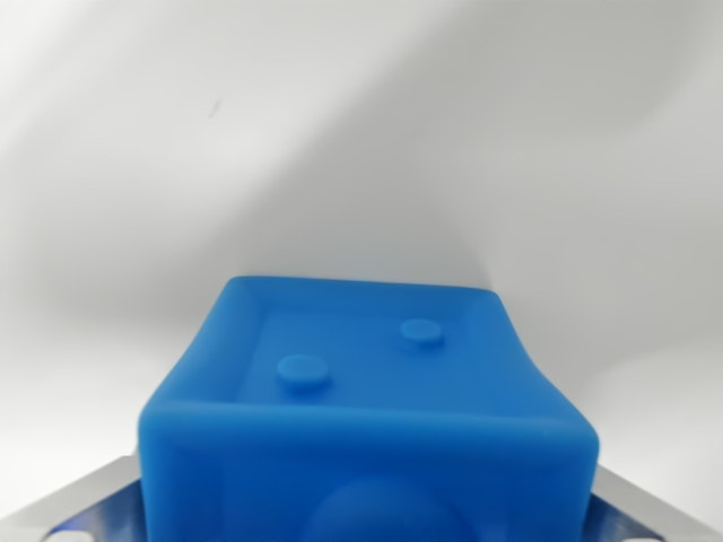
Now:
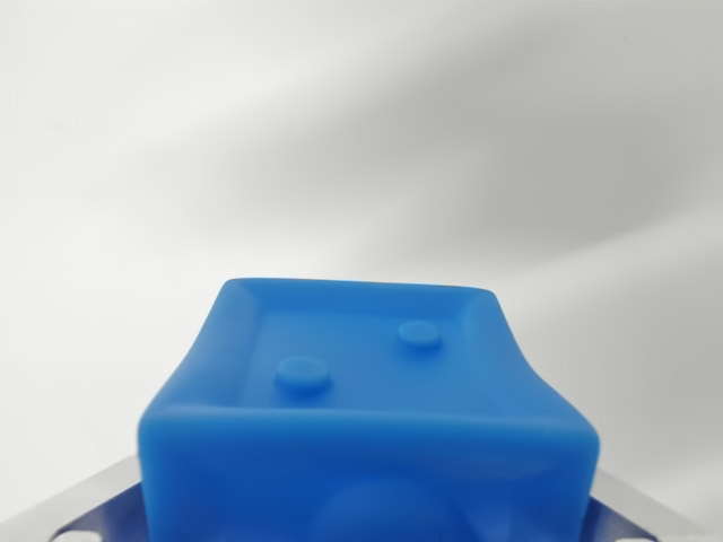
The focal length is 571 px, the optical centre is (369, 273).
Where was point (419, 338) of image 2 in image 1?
moved
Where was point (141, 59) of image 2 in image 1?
out of view
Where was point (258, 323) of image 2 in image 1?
moved
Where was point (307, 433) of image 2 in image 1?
moved
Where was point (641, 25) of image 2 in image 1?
out of view
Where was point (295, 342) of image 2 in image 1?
moved
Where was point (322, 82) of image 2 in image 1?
out of view
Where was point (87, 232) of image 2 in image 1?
out of view
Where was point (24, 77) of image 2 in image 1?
out of view
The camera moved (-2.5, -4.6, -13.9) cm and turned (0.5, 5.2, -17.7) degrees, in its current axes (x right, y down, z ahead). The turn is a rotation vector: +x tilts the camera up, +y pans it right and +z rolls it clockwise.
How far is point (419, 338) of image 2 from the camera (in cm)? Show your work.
Same point in image 1: it moved, so can't triangulate
Depth by eye ≈ 9.0 cm
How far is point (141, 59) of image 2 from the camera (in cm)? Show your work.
Same point in image 1: out of view, so can't triangulate
Depth by eye ≈ 21.4 cm
